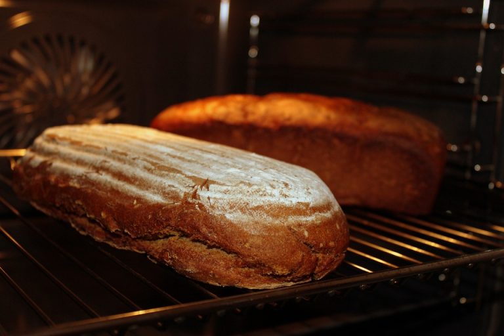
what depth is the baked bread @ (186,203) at roughly 726 mm
